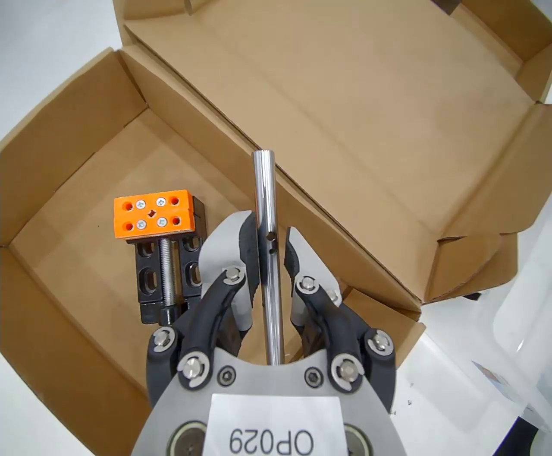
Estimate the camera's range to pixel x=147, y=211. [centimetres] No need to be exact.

15 cm

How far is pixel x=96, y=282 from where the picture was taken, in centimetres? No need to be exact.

19 cm

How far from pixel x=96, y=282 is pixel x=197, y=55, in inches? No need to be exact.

9 in

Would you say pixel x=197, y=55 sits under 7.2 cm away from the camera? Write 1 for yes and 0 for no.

0

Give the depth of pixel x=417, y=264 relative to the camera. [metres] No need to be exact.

0.15 m

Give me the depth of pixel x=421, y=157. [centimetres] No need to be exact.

17 cm

